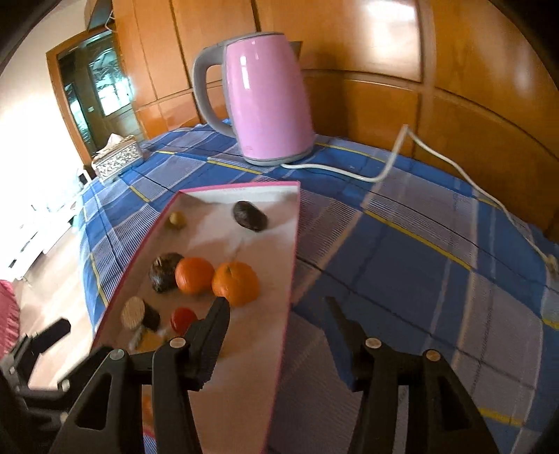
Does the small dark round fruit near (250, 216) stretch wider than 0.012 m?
Yes

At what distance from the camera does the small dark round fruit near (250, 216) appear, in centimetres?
Around 24.6 cm.

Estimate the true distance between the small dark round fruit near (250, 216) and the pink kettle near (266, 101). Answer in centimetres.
Roughly 19.7 cm in a straight line.

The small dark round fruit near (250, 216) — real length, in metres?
Around 0.048 m, longest side.

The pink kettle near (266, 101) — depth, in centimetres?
28.5 cm from the camera.

